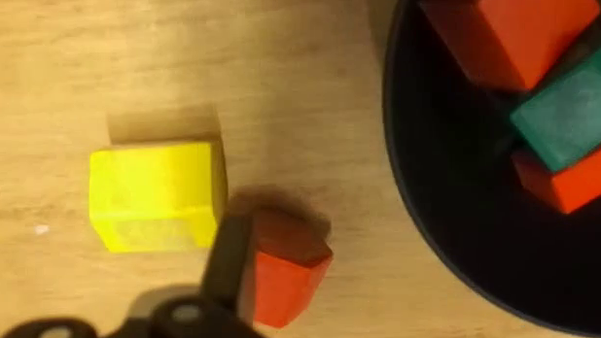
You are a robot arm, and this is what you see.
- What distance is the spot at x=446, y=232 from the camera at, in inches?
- 8 in
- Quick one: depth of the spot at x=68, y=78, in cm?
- 26 cm
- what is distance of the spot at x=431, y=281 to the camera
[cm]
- 29 cm
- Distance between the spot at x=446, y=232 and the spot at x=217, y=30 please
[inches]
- 4 in
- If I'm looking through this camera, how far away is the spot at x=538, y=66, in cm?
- 21 cm
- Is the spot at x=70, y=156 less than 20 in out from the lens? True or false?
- true
